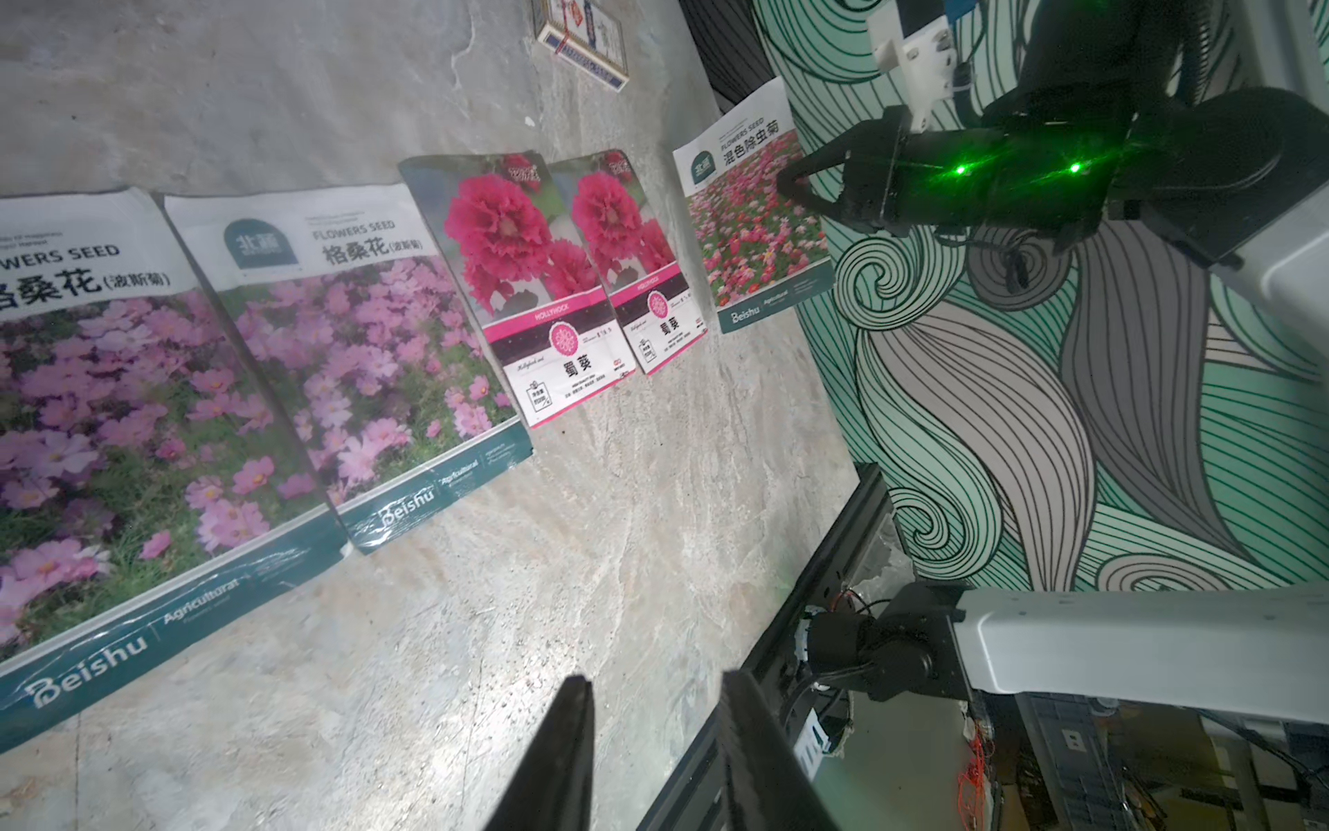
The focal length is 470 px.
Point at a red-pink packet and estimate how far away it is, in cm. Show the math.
Position in the image: (755, 224)
Edges: (727, 112), (780, 309)
Apparent size = √((780 − 727)² + (309 − 112)²) = 204 px
True size ≈ 18.2 cm
Distance from the camera = focal length × true size ÷ apparent size = 470 × 18.2 ÷ 204 = 41.9 cm
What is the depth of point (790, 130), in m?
0.40
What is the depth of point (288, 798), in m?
0.20
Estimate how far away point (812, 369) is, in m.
0.60
